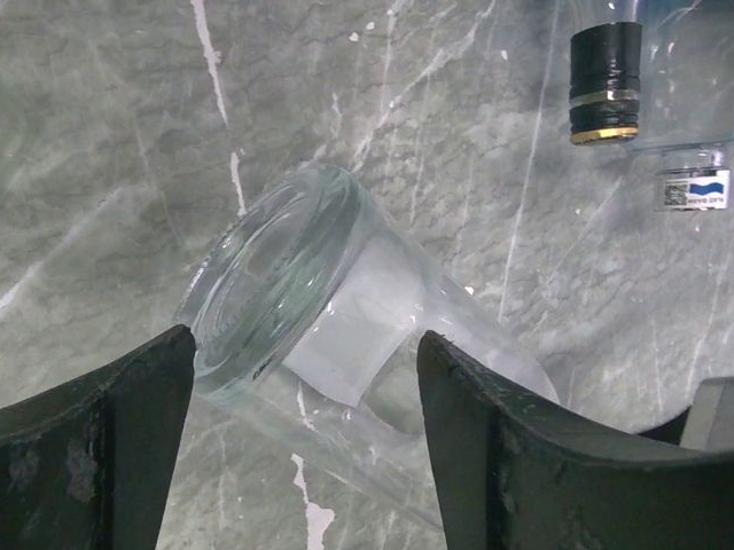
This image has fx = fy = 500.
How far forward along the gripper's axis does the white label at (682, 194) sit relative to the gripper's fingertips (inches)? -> 4.7 inches or so.
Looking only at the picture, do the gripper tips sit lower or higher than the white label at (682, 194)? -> In the picture, the gripper tips appear lower than the white label at (682, 194).
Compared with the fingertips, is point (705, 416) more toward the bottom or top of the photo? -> Point (705, 416) is nearer the bottom of the photo than the fingertips.
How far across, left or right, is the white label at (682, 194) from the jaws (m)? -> 0.195 meters right.
